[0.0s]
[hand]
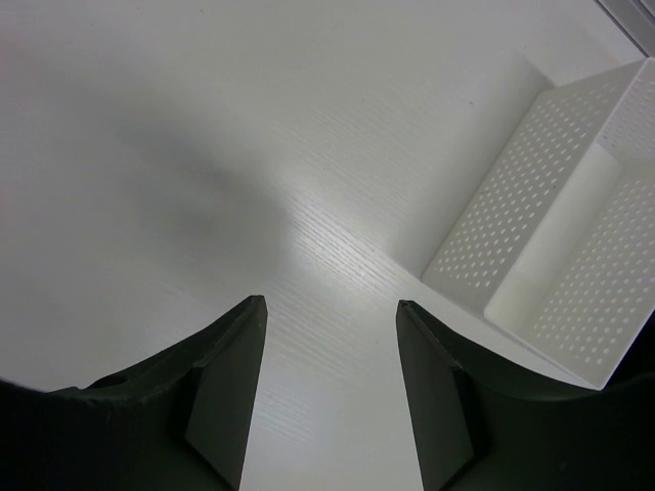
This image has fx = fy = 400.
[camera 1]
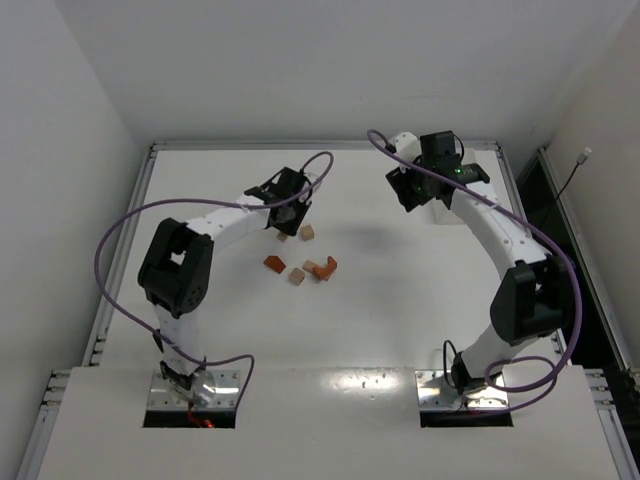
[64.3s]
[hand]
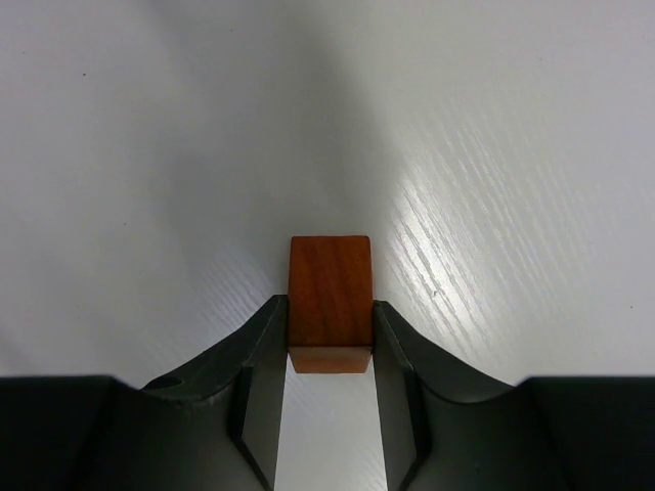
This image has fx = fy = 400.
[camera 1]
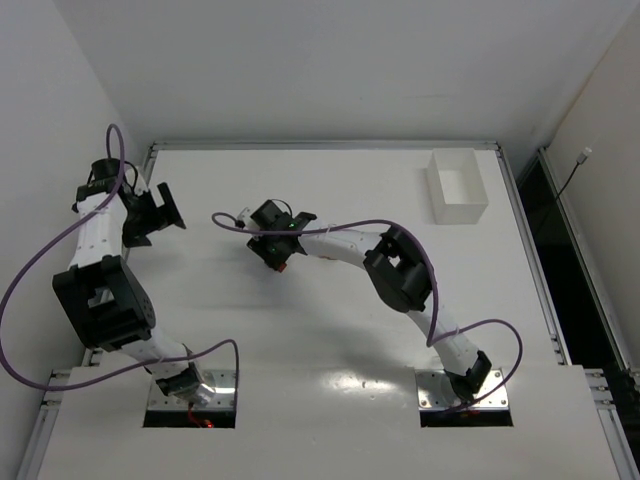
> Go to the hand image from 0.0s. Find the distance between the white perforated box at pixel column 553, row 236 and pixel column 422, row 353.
32.6 cm
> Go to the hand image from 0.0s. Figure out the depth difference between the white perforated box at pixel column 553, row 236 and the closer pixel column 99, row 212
8.5 cm
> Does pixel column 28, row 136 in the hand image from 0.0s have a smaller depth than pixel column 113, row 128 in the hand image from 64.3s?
no
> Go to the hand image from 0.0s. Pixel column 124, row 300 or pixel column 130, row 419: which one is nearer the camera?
pixel column 130, row 419
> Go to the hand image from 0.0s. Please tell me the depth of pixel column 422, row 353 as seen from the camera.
10.8 cm
